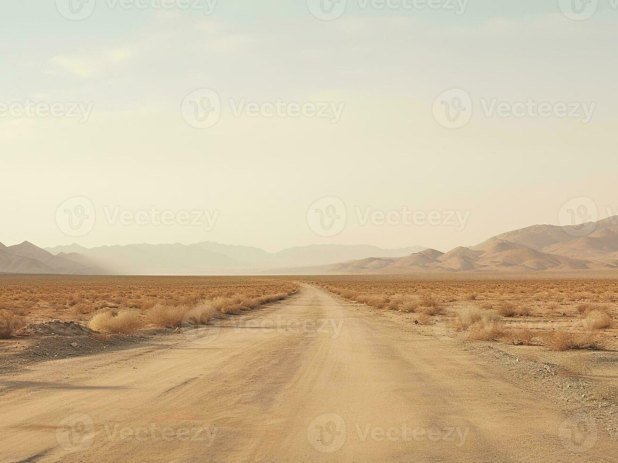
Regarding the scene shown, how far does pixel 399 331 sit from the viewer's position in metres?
20.6

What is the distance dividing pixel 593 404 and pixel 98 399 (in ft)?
25.2

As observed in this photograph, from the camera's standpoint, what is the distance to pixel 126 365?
12555 millimetres

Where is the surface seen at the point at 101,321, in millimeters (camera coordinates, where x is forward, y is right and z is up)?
(19005, -7105, -3105)

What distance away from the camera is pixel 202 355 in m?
14.1

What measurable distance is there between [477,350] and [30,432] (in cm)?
1151

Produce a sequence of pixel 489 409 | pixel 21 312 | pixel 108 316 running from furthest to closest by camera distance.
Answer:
pixel 21 312 > pixel 108 316 > pixel 489 409

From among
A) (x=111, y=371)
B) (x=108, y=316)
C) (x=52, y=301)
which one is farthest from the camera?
(x=52, y=301)

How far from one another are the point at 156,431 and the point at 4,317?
14012 mm

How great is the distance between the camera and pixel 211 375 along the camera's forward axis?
35.9 ft

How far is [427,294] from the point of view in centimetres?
5088

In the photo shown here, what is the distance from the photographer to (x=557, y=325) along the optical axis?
22.5 m

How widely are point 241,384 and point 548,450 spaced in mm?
5390

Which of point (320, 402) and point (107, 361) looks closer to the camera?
point (320, 402)

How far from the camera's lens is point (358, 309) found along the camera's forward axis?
35.3 meters

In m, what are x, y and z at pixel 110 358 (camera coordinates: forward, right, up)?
(13.84, -4.94, -3.17)

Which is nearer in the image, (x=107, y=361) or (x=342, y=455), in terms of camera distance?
(x=342, y=455)

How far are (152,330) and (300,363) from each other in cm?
967

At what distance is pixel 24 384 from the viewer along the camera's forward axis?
10.2 metres

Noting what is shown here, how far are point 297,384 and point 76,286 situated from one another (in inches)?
2919

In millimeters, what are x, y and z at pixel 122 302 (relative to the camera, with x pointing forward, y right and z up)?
(37694, -12640, -4839)

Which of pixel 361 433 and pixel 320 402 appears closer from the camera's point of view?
pixel 361 433

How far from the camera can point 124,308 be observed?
3081cm
